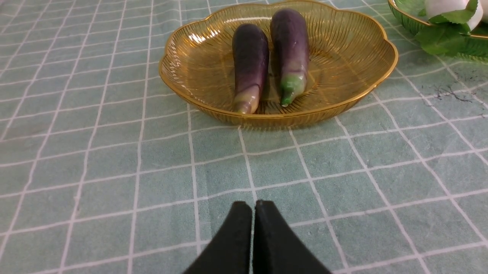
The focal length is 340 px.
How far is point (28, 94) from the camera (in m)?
0.405
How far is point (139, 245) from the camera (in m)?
0.248
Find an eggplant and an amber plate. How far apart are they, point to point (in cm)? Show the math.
Eggplant: at (288, 23), depth: about 39.4 cm
Amber plate: at (353, 51), depth: about 40.4 cm
Difference across the image: about 8.2 cm
Depth difference = 40.4 - 39.4 = 1.0 cm
Total distance = sqrt(difference across the image^2 + depth difference^2) = sqrt(8.2^2 + 1.0^2) = 8.3 cm
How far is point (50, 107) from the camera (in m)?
0.383
